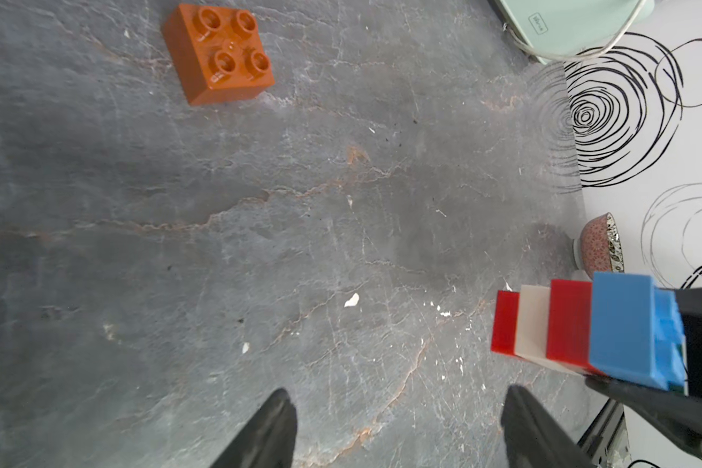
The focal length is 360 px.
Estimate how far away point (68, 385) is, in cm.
10.9
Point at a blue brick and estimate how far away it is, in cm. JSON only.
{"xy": [634, 311], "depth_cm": 12.4}
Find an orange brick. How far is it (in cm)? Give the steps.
Position in the image: (221, 61)
Opposite edges: (174, 65), (258, 36)
Apparent span = √((258 - 174)² + (65 - 36)²) = 89 px
Actual span ≈ 3.6 cm
Depth = focal length × actual span / apparent span = 360 × 3.6 / 89 = 14.6 cm
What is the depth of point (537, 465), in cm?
7.3
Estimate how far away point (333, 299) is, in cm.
19.3
